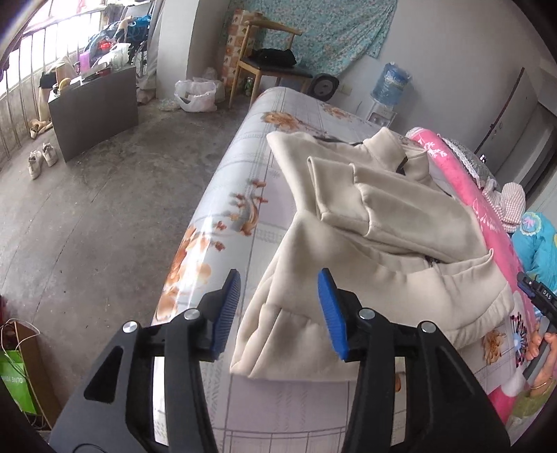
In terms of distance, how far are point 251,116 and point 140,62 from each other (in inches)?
69.78

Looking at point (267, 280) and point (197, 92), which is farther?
point (197, 92)

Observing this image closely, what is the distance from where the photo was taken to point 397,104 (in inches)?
60.54

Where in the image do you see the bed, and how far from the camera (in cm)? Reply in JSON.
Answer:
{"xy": [244, 195], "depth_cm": 23.8}

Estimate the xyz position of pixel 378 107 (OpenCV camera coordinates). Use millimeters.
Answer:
(861, -991, 1529)

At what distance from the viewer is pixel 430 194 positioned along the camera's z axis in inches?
12.92

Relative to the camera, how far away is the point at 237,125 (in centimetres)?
127.0

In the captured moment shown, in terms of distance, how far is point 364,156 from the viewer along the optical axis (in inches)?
14.20

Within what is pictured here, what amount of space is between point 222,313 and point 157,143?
119.3cm

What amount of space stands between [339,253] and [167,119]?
139.8 cm

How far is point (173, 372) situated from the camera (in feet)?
0.15

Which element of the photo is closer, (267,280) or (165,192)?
(267,280)

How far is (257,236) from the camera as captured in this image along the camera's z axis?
209mm

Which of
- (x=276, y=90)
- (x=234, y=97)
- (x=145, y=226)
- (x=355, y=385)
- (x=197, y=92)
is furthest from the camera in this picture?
(x=234, y=97)

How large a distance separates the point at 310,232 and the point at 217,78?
1.86m

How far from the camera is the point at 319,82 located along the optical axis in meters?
1.42

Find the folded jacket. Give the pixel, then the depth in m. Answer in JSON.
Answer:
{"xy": [383, 251], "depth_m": 0.231}

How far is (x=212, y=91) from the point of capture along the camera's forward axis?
1.20m

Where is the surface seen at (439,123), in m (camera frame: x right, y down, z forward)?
(1.712, -1.051, 1.633)
